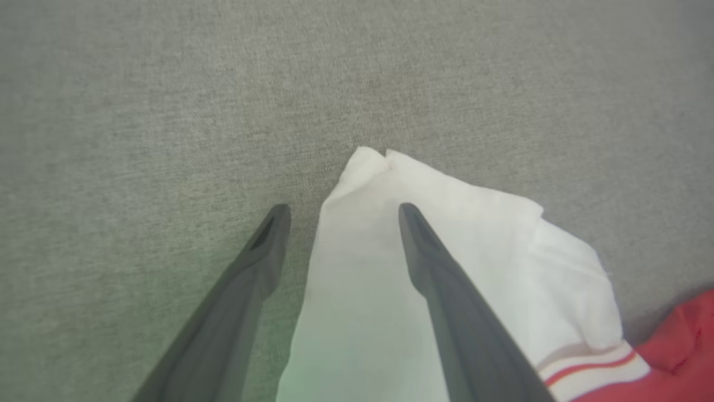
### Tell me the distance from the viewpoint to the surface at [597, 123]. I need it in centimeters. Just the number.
15.2

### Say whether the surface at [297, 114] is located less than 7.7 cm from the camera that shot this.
no

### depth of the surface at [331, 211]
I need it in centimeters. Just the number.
11.8

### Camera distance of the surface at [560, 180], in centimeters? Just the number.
14.0

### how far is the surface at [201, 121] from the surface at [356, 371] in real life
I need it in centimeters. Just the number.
12.5

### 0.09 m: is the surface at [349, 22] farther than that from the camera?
yes

